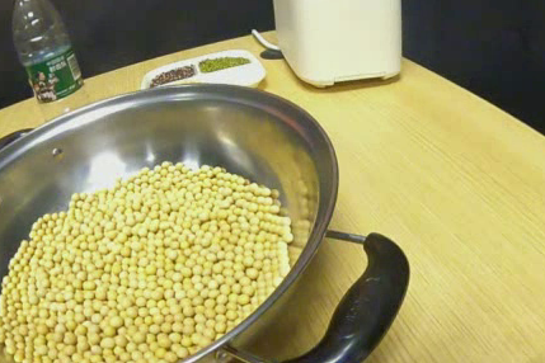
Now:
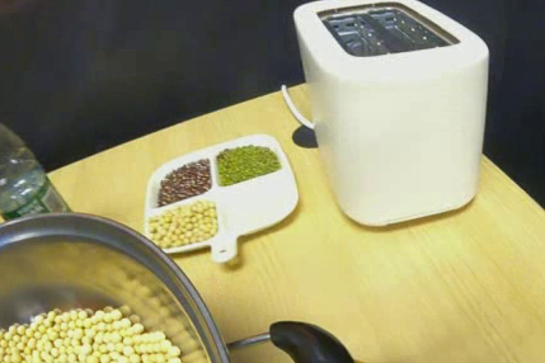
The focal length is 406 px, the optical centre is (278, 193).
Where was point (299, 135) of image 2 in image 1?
[266, 53]
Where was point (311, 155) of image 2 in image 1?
[276, 61]
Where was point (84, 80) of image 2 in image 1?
[89, 19]
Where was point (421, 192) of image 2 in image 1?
[358, 59]
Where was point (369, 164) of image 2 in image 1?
[320, 39]
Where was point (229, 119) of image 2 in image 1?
[208, 49]
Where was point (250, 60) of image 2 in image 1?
[227, 15]
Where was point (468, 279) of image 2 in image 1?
[399, 115]
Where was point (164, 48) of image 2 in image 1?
out of view
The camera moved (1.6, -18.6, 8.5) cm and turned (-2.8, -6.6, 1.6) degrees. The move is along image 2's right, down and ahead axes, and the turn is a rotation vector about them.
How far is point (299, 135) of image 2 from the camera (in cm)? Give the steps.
In image 1: (266, 53)
Lens distortion: too large to triangulate
Estimated depth ≈ 48.5 cm
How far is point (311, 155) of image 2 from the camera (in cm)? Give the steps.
In image 1: (276, 61)
Lens distortion: too large to triangulate
Estimated depth ≈ 44.9 cm
